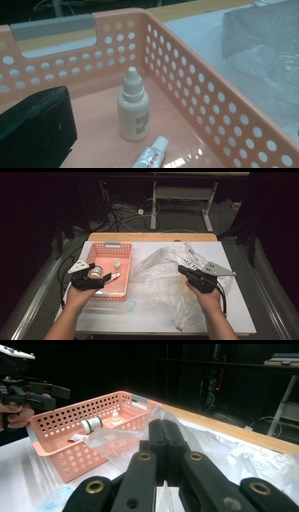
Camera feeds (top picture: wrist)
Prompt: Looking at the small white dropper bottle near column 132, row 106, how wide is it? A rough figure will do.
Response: 3 cm

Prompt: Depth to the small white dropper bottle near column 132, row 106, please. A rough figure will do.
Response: 21 cm

